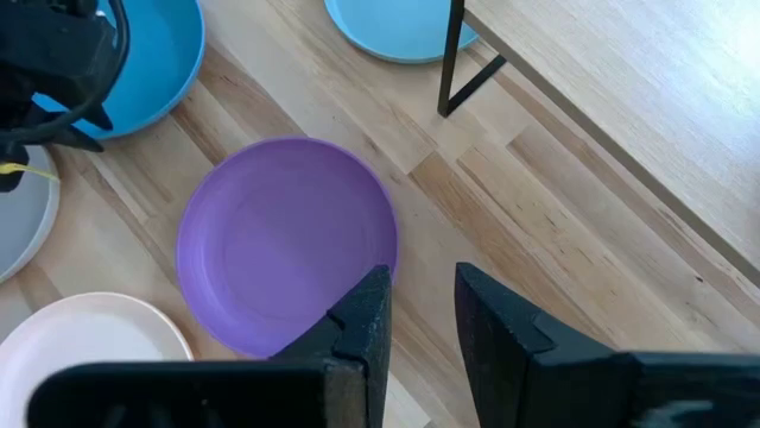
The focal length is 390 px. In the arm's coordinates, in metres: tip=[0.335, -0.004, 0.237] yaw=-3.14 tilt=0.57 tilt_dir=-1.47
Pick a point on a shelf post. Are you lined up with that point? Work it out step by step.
Shelf post: at (451, 60)
Where the gripper would land: (417, 291)
Gap right in the image ≈ 0.027 m
Gap up in the image ≈ 0.172 m
Image right, in the arm's axes = (cos(yaw), sin(yaw)) = (cos(-3.14), sin(-3.14)) = (-1.000, -0.002)
Image up, in the arm's axes = (-sin(yaw), cos(yaw)) = (0.002, -1.000)
Move = gap right · image right + gap up · image up = 0.027 · (-1.000, -0.002) + 0.172 · (0.002, -1.000) = (-0.027, -0.172) m
Target = tip + move = (0.335, -0.004) + (-0.027, -0.172) = (0.308, -0.176) m
Distance to move = √((-0.027)² + (-0.172)²) = 0.174 m
Lined up (within 0.02 m)? 0.174 ≥ 0.02, so no
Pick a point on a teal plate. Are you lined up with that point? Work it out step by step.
Teal plate: at (392, 24)
Where the gripper would land: (417, 291)
Gap right in the image ≈ -0.023 m
Gap up in the image ≈ 0.273 m
Image right, in the arm's axes = (cos(yaw), sin(yaw)) = (cos(-3.14), sin(-3.14)) = (-1.000, -0.002)
Image up, in the arm's axes = (-sin(yaw), cos(yaw)) = (0.002, -1.000)
Move = gap right · image right + gap up · image up = -0.023 · (-1.000, -0.002) + 0.273 · (0.002, -1.000) = (0.024, -0.273) m
Target = tip + move = (0.335, -0.004) + (0.024, -0.273) = (0.359, -0.277) m
Distance to move = √(0.024² + (-0.273)²) = 0.274 m
Lined up (within 0.02 m)? 0.274 ≥ 0.02, so no
